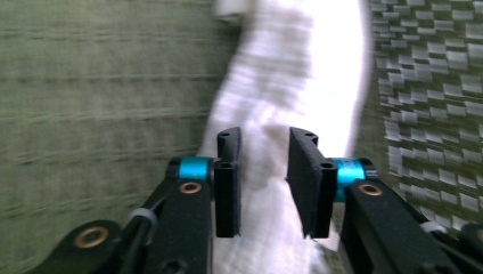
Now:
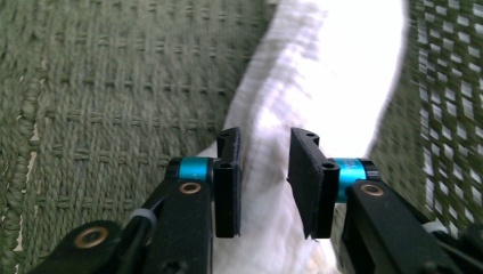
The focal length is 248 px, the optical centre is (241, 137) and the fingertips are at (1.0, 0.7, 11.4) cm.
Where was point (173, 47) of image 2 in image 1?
[115, 35]
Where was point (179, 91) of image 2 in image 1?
[127, 82]
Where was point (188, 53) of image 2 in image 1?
[132, 40]
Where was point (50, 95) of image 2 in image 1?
out of view
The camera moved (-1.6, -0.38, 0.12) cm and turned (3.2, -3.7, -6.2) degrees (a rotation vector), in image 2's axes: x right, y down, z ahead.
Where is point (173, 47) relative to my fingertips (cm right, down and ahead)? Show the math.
Match in image 1: (115, 35)
Lens distortion: small
Without the rotation = (115, 35) rotated by (-3.2, 3.7, 6.2) degrees = (147, 42)
Shift in x = 147 − 173 = -26 px
Pixels from centre = 147 − 241 = -94 px
Depth = (focal length × move right − pixels from centre × move ahead) / shift = (248 × (-1.6) − (-94) × 0.12) / (-26) = (-396.8 − (-11.28)) / (-26) = -385.52 / (-26) = 14.8 cm
Right of the camera = (x − centre x) × depth / focal length = (173 − 241) × 14.8 / 248 = -4.1 cm
Down from the camera = (y − centre y) × depth / focal length = (47 − 137) × 14.8 / 248 = -5.4 cm
From the fingertips = (right, down, depth) − fingertips = (-4.1, -5.4, 14.8) − (1.0, 0.7, 11.4) = (-5.1, -6.1, 3.4) cm
Between the fingers? no
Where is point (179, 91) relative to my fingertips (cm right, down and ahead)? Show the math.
Match in image 1: (127, 82)
Lens distortion: small
Without the rotation = (127, 82) rotated by (-3.2, 3.7, 6.2) degrees = (153, 87)
Shift in x = 153 − 179 = -26 px
Pixels from centre = 153 − 241 = -88 px
Depth = (focal length × move right − pixels from centre × move ahead) / shift = (248 × (-1.6) − (-88) × 0.12) / (-26) = (-396.8 − (-10.56)) / (-26) = -386.24 / (-26) = 14.9 cm
Right of the camera = (x − centre x) × depth / focal length = (179 − 241) × 14.9 / 248 = -3.7 cm
Down from the camera = (y − centre y) × depth / focal length = (91 − 137) × 14.9 / 248 = -2.8 cm
From the fingertips = (right, down, depth) − fingertips = (-3.7, -2.8, 14.9) − (1.0, 0.7, 11.4) = (-4.7, -3.5, 3.5) cm
Between the fingers? no
